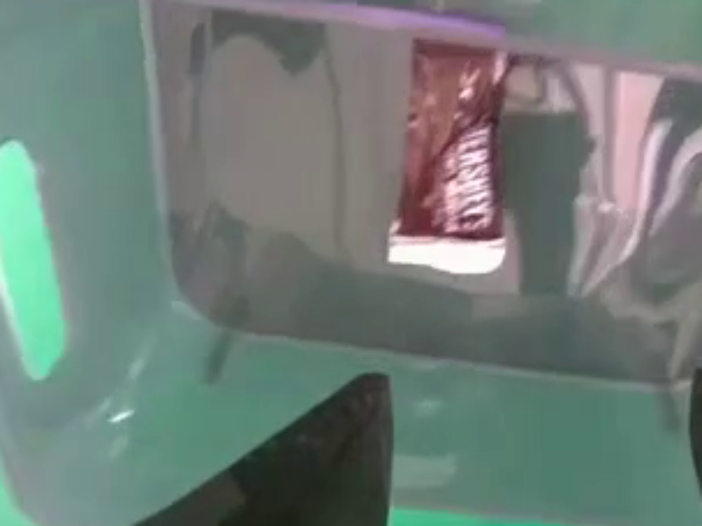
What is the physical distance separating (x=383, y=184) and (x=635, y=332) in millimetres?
91

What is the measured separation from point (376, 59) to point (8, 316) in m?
0.10

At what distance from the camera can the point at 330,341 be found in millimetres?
247

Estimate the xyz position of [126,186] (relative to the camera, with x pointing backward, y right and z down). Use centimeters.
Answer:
(-20.4, -5.6, -1.9)

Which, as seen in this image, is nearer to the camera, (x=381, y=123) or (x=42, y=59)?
(x=42, y=59)

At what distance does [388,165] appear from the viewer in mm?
209

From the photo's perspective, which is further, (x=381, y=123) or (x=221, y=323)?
(x=221, y=323)

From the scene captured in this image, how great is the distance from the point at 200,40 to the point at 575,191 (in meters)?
0.10

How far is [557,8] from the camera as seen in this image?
0.435 ft

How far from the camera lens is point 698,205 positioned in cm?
20.0

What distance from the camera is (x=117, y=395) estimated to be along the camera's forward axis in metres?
0.21

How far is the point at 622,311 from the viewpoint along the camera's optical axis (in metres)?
0.22

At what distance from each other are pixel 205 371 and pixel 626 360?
131 mm

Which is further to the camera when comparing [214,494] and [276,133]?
[276,133]

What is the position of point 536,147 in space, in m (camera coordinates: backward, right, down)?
(-0.199, 0.050, -0.031)

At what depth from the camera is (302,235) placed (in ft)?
0.74

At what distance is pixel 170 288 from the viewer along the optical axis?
24.0 cm
